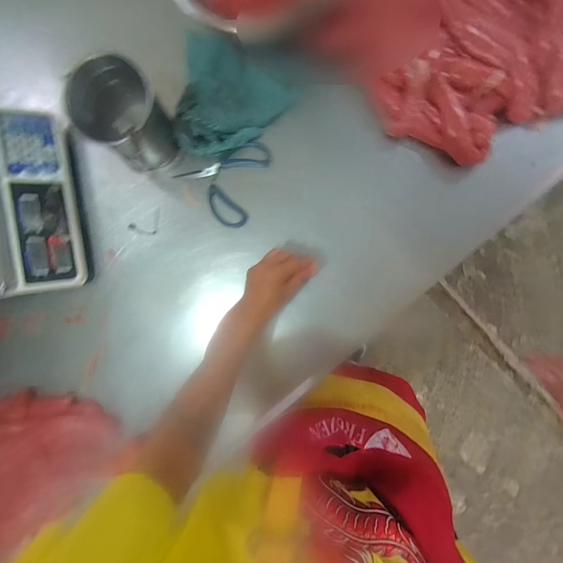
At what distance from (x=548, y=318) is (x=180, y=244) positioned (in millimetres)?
1575

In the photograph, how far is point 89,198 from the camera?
1.845ft

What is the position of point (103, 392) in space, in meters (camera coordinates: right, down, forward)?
(-0.355, 0.221, 0.572)

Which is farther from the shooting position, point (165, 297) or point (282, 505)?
point (165, 297)

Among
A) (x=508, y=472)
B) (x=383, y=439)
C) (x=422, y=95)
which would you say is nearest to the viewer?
(x=383, y=439)

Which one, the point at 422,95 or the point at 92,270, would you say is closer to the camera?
the point at 422,95

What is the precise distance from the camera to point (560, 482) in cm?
123.9

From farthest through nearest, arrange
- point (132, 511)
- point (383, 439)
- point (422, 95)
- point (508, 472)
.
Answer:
point (508, 472)
point (422, 95)
point (383, 439)
point (132, 511)

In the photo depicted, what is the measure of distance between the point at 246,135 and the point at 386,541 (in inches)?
23.25

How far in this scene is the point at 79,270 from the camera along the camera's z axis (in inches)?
21.52

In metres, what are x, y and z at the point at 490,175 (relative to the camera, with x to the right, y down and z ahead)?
(0.362, -0.184, 0.497)

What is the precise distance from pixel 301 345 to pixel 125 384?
0.356 metres

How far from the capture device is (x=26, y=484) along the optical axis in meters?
0.528

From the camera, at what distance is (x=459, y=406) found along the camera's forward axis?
1296 mm

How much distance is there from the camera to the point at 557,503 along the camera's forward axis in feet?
4.062

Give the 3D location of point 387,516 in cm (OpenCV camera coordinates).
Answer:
(10.3, 22.8, 27.9)

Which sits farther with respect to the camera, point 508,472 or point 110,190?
point 508,472

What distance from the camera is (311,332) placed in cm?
60.6

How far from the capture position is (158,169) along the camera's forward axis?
1.798 feet

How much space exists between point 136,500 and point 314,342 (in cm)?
41.4

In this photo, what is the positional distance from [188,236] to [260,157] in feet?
0.664

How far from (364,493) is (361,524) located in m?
0.034

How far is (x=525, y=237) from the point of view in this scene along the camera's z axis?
1.288m
